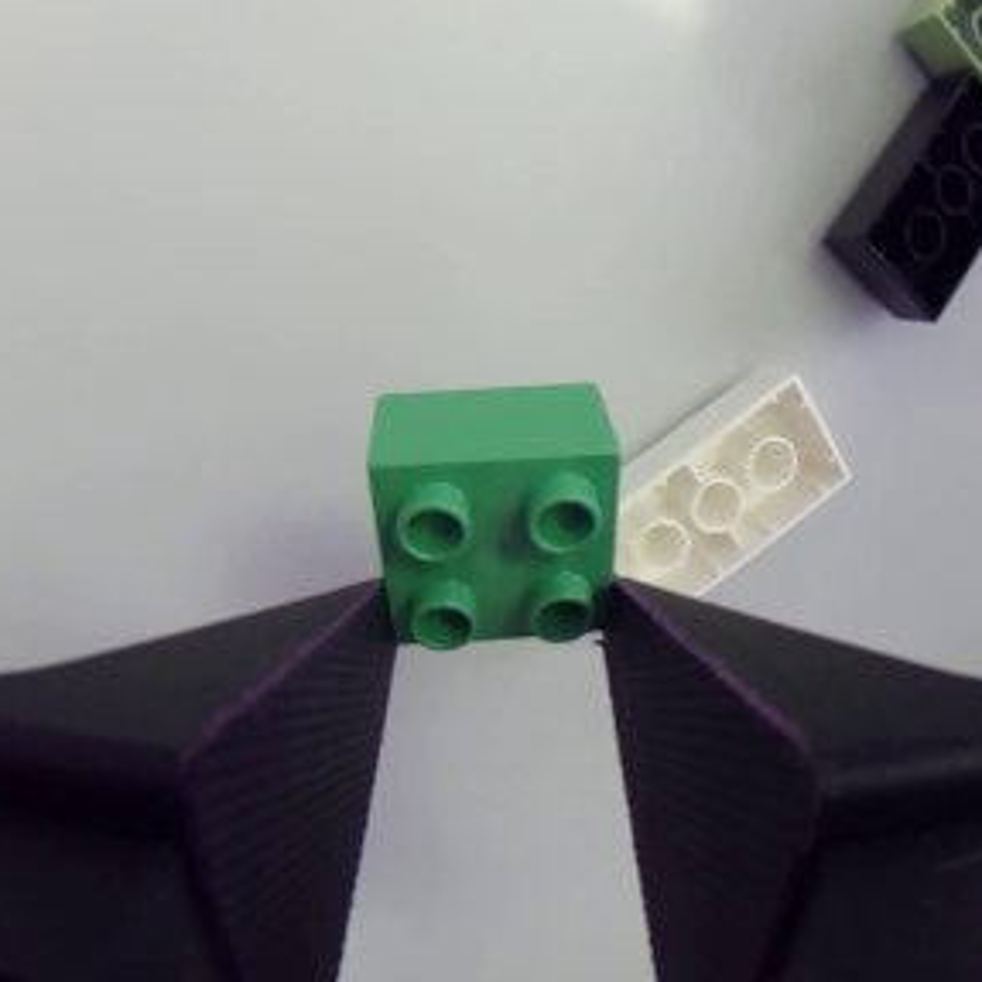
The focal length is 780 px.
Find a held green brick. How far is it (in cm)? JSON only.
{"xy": [494, 501], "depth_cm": 10.1}
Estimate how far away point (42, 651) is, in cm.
18.3
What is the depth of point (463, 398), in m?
0.112
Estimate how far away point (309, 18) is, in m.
0.169
